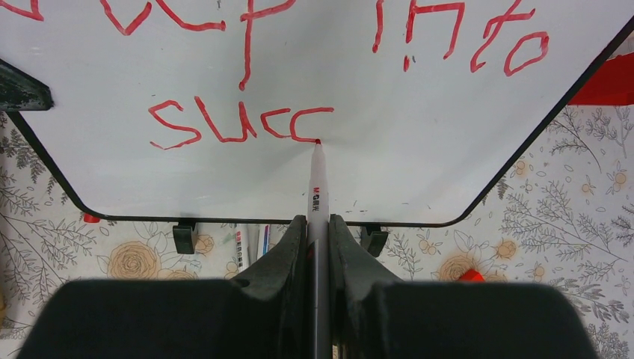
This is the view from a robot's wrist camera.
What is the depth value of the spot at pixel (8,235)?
25.0 centimeters
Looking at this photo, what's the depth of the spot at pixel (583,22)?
14.7 centimeters
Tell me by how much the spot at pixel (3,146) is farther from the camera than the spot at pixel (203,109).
7.6 centimeters
